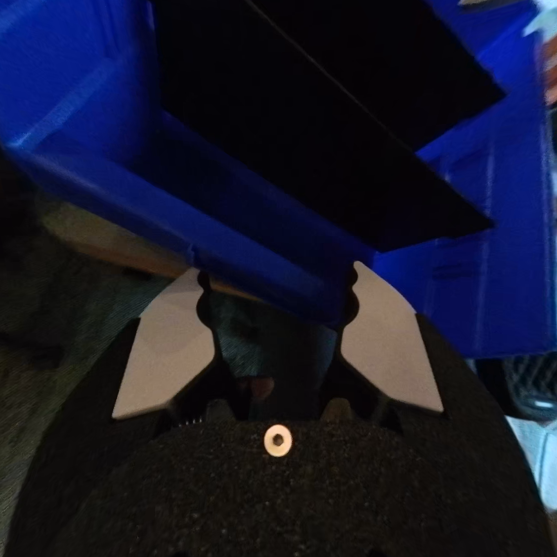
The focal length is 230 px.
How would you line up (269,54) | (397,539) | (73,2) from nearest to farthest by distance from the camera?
1. (397,539)
2. (73,2)
3. (269,54)

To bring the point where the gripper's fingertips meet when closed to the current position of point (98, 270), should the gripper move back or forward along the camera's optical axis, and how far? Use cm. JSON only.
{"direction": "forward", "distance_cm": 57.6}

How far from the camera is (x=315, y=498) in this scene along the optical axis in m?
0.042

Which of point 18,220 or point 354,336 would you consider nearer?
point 354,336

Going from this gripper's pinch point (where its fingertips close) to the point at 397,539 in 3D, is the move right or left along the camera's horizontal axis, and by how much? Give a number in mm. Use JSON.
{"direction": "right", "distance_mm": 19}

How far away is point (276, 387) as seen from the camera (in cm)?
19.6

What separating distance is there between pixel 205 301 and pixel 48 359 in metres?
0.810

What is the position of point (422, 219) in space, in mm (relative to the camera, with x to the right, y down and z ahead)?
(93, -38, 151)

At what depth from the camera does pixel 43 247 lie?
2.233 feet

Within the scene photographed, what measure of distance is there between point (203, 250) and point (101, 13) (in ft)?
0.306

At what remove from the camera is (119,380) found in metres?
0.066

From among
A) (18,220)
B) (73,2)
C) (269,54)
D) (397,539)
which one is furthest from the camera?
(18,220)

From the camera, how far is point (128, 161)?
0.443 feet

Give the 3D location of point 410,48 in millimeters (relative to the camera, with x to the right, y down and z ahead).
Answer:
(86, -151, 153)

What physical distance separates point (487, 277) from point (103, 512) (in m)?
0.178

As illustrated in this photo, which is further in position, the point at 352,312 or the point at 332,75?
the point at 332,75

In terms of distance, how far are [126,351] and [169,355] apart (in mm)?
15

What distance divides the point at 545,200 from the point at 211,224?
172 mm

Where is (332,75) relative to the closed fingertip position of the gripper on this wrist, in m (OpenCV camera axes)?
(0.035, -0.125, 0.009)

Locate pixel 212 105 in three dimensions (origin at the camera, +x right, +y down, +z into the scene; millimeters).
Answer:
(-37, -97, 131)

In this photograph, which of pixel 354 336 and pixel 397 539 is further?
pixel 354 336

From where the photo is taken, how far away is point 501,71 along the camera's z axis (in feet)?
0.586

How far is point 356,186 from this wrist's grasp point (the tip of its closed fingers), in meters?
0.069

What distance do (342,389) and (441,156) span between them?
0.693ft

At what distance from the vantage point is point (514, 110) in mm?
157

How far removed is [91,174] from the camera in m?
0.086

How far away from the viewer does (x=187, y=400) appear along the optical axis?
64mm
